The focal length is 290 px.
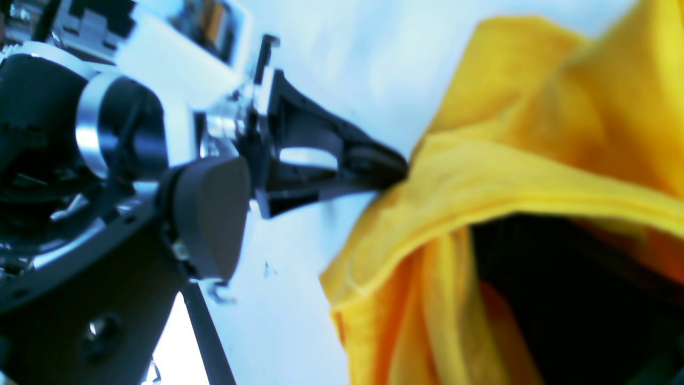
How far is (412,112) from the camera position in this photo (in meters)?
0.19

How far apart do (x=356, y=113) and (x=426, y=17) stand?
7.5cm

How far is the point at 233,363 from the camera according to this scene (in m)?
0.26

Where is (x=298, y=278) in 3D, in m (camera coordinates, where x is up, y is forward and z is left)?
(-0.067, 0.231, 0.035)

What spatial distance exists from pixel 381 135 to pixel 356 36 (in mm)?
82

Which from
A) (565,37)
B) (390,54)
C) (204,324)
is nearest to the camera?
(565,37)

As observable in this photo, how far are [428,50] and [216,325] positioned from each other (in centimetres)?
29.9

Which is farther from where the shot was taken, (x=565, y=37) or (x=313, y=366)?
(x=313, y=366)

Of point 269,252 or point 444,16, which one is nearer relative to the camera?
point 444,16

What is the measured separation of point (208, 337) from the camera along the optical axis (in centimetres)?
28.6

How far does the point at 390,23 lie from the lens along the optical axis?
0.666ft

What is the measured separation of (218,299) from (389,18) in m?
0.29

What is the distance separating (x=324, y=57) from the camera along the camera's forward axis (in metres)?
0.24

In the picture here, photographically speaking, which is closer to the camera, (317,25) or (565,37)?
(565,37)

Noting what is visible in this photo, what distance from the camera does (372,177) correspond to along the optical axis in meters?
0.17

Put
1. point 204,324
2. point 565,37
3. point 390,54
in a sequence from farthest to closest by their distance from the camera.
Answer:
point 204,324, point 390,54, point 565,37

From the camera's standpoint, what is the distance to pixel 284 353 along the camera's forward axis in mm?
230

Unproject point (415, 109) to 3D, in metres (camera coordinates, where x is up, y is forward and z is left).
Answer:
(0.053, 0.187, -0.046)

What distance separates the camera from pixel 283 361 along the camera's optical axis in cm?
22.9

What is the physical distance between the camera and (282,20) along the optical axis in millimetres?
277

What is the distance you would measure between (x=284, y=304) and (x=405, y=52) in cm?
20.8

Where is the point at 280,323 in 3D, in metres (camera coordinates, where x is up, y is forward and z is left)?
(-0.106, 0.236, 0.051)

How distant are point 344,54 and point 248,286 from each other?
212mm
